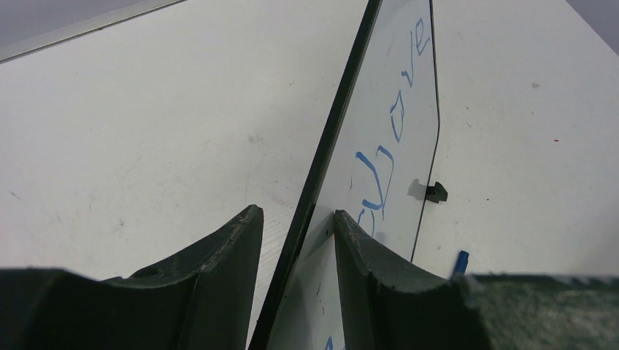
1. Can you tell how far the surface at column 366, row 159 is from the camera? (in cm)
18.0 cm.
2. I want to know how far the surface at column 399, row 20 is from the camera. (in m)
0.199 m.
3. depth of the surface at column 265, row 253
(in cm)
38.8 cm.
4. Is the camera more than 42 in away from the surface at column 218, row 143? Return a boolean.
False
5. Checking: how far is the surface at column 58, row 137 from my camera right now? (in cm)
40.9 cm.
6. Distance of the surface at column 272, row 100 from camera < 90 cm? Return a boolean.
True
